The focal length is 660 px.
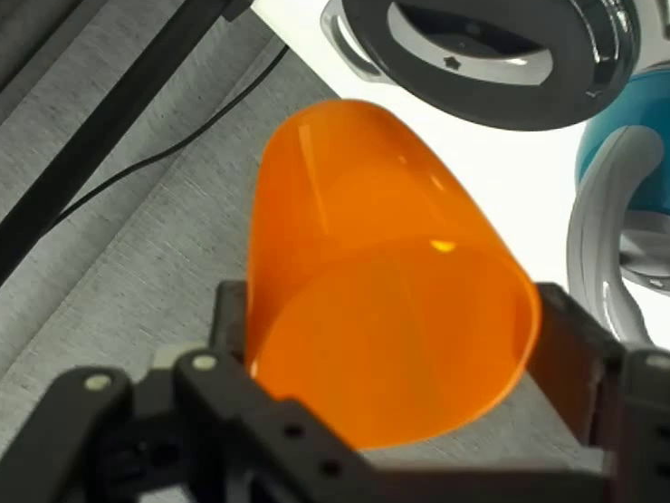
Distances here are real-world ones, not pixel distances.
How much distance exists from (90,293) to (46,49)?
11.40 inches

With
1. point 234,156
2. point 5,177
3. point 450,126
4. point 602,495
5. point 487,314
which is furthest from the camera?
point 234,156

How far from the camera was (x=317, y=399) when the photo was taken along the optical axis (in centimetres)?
17.2

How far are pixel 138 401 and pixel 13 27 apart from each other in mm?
737

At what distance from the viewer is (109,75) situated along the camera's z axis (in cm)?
72.1

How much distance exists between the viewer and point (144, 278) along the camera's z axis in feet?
2.665

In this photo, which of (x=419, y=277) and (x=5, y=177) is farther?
(x=5, y=177)

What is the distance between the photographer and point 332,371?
0.176m

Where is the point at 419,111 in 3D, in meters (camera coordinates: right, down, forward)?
(0.057, -0.097, 0.464)

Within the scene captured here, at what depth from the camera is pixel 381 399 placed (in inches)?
6.94

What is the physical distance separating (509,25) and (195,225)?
25.56 inches

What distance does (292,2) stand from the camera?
43.1 centimetres

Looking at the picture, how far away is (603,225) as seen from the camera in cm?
28.6

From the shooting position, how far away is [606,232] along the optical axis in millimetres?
285

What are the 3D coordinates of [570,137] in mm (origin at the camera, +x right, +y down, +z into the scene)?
(137, -68, 408)

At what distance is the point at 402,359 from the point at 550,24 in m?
0.127

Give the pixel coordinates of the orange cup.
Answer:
(391,262)
